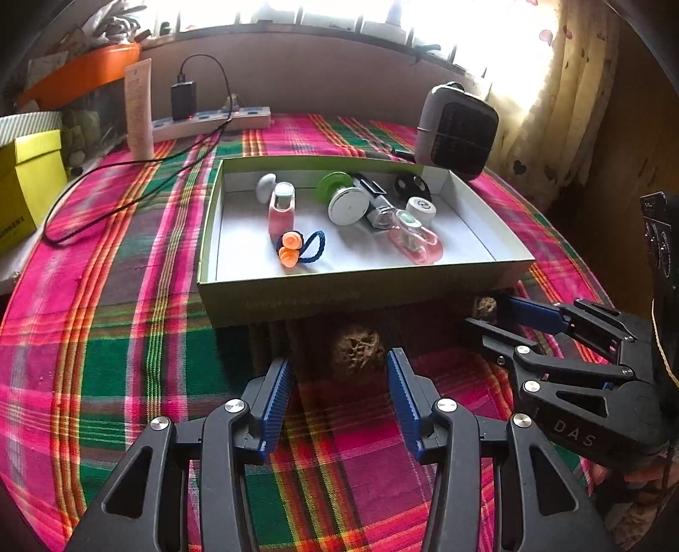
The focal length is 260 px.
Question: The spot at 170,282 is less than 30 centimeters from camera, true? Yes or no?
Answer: Yes.

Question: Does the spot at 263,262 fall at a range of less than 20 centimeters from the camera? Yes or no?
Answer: Yes.

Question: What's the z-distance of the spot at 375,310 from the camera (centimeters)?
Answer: 15.8

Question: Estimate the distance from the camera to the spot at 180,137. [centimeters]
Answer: 31.4

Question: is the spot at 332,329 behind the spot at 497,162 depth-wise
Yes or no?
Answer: No.

